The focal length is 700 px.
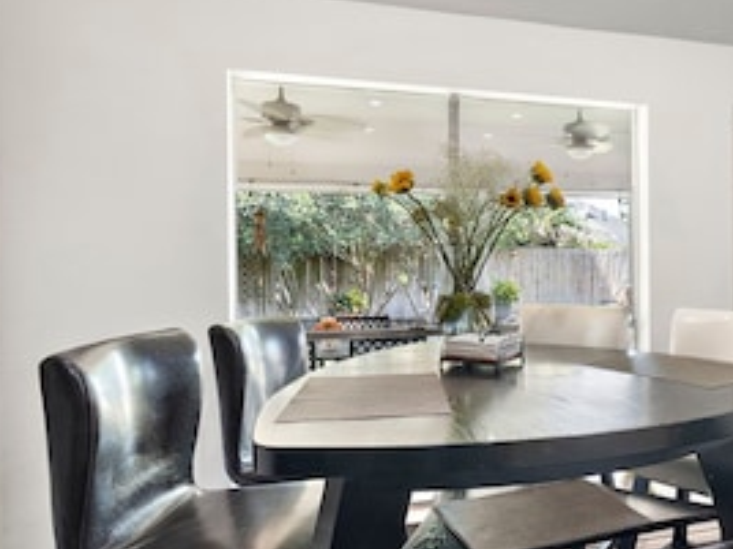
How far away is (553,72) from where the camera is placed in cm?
289

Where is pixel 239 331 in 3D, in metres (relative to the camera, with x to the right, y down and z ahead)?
(-0.30, 0.15, 1.96)

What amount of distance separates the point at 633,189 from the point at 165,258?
1.96 m

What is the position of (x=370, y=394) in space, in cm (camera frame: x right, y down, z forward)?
(3, 23, 137)

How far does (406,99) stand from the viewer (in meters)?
2.95

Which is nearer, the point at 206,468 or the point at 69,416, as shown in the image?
the point at 69,416

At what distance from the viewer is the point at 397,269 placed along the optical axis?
3.07 meters

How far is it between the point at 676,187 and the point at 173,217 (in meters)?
2.08

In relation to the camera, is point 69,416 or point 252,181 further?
point 252,181

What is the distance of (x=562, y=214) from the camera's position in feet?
10.2

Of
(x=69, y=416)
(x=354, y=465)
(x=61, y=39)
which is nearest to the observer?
(x=354, y=465)

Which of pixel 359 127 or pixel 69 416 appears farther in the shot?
pixel 359 127

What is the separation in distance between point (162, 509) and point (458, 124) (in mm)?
1968

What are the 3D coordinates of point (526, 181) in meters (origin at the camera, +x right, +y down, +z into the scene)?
(0.73, -0.42, 2.99)

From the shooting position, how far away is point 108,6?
2.69m

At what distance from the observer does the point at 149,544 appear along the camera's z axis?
141 cm

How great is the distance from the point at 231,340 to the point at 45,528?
4.07 ft

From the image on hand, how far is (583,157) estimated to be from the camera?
10.0 ft

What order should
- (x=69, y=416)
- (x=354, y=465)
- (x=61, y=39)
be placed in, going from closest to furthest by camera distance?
(x=354, y=465) < (x=69, y=416) < (x=61, y=39)

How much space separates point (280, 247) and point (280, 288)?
168 mm

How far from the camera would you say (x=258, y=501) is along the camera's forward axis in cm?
164

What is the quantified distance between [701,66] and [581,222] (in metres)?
0.92

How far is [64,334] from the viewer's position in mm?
2693
